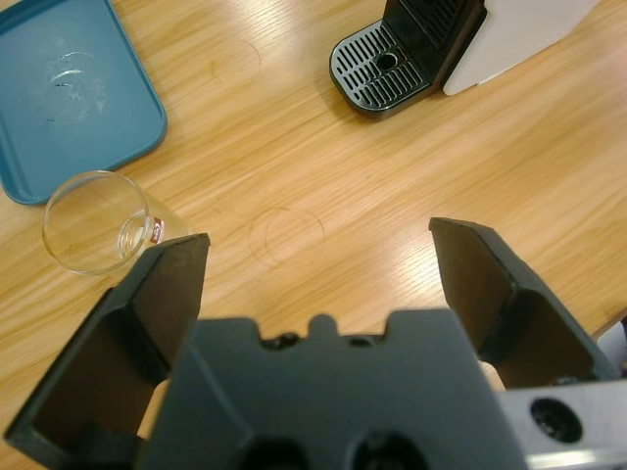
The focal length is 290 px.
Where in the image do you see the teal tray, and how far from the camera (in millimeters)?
(69, 94), 295 millimeters

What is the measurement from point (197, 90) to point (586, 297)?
44.2 centimetres

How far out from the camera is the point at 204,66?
11.99 inches

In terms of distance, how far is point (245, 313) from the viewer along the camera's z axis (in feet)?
0.896

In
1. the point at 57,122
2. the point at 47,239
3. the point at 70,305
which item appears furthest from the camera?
the point at 57,122

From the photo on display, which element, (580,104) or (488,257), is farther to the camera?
(580,104)

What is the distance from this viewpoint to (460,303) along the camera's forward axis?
98 mm

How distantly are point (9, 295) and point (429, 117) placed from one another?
1.476 feet

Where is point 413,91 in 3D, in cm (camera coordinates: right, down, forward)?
(9.0, -15.6, 27.9)

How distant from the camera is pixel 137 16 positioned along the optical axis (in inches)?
12.25

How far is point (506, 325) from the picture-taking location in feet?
0.259

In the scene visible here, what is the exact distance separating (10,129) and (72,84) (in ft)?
0.262

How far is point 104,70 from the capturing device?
300mm

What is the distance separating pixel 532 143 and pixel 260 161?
0.282m

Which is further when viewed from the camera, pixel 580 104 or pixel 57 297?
pixel 580 104

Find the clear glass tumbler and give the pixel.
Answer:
(96, 222)

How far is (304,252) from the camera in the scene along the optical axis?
0.282 m

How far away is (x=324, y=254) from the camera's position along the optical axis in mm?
282

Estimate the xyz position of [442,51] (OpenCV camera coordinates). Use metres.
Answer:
(0.104, -0.172, 0.245)
